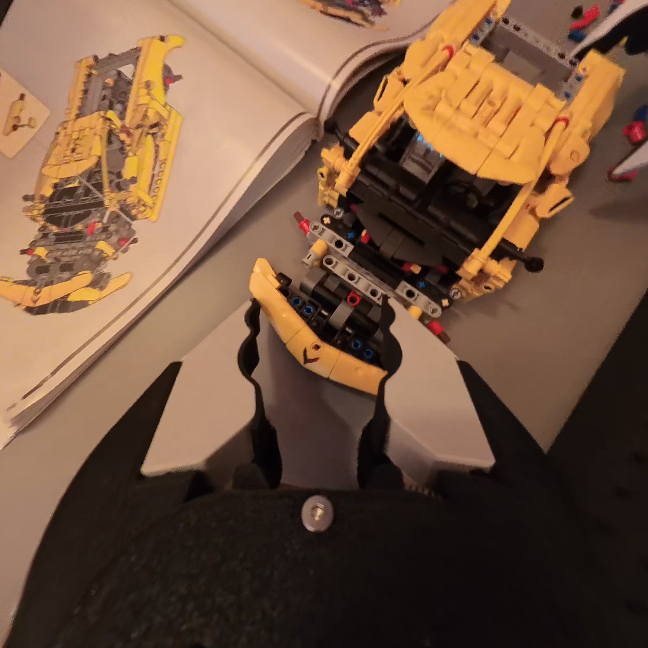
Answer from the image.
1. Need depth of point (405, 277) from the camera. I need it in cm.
15.1 cm.
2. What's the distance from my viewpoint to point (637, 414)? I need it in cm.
15.3 cm.
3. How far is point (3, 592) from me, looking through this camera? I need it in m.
0.133 m.
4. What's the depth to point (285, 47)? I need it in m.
0.174 m.
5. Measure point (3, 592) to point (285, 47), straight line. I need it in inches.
13.3 in.
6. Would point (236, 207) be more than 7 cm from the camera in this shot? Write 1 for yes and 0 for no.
1
